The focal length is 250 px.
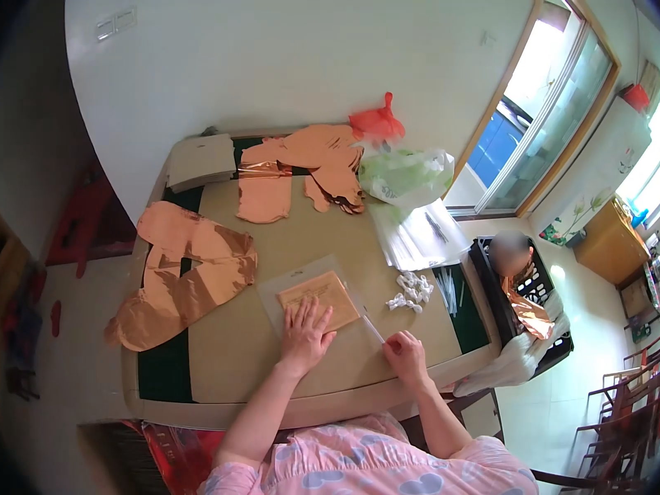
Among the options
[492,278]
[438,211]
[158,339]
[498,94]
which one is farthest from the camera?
[498,94]

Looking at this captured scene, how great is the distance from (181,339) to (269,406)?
0.23 meters

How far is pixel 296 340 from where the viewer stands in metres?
0.44

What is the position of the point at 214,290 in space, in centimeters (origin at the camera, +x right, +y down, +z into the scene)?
(-24.9, 9.3, 50.2)

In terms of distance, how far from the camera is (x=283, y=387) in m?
0.39

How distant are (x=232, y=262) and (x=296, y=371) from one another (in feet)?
0.92

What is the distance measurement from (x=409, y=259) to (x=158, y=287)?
616mm

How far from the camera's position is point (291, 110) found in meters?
0.91

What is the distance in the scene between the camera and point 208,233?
583 mm

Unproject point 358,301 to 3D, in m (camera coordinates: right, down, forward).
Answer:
(0.061, 0.117, 0.543)

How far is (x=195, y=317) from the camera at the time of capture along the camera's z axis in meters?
0.46

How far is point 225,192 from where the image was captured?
0.68 metres

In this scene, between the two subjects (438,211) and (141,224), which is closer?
(141,224)

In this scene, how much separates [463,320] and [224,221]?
65.9cm

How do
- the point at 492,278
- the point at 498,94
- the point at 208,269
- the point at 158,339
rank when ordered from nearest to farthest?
the point at 158,339 → the point at 208,269 → the point at 492,278 → the point at 498,94

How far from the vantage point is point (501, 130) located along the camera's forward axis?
1.84 metres

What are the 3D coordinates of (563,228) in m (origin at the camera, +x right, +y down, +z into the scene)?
(2.456, -0.196, 1.819)

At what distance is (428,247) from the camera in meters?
0.65

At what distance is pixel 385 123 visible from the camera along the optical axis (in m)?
0.92

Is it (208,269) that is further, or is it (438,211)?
(438,211)

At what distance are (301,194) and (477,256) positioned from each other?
21.35 inches

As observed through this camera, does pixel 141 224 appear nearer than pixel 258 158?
Yes

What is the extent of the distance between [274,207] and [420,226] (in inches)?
16.06
